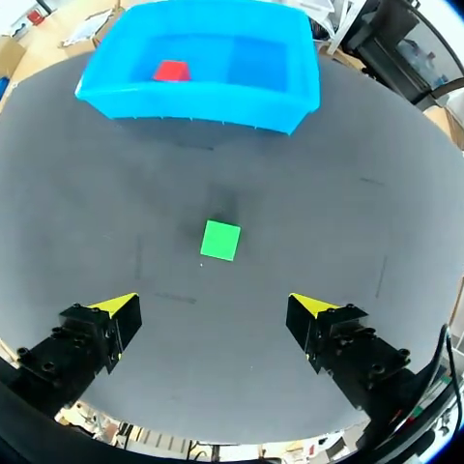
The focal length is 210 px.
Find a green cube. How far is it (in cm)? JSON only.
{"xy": [220, 240], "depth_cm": 16.8}
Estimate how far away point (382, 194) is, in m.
0.19
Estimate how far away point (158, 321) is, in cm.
20.2
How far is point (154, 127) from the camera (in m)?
0.19
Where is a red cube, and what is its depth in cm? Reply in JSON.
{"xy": [171, 71], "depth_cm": 16.3}
